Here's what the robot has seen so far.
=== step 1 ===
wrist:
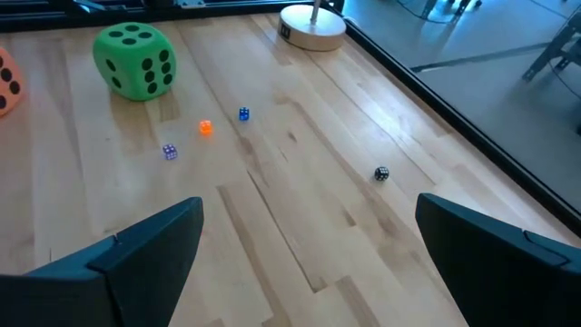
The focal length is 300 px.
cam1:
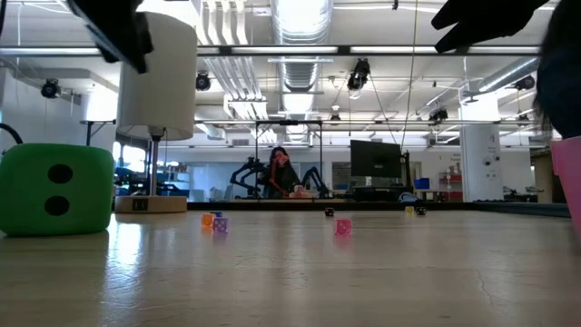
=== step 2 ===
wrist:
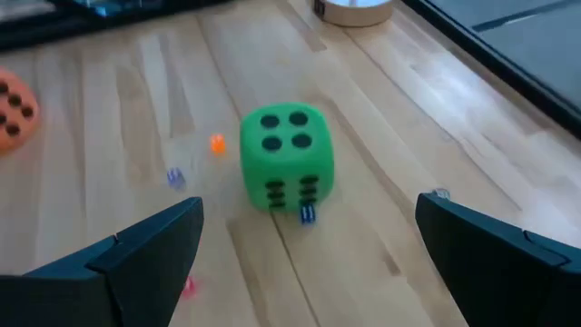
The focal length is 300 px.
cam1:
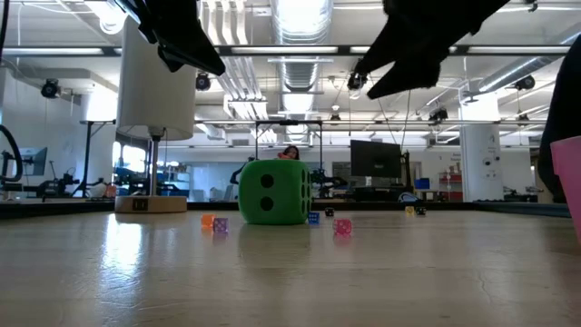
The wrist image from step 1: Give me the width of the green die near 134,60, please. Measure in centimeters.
10.4 cm

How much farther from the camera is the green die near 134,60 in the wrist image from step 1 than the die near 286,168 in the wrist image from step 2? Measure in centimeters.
13.7 cm

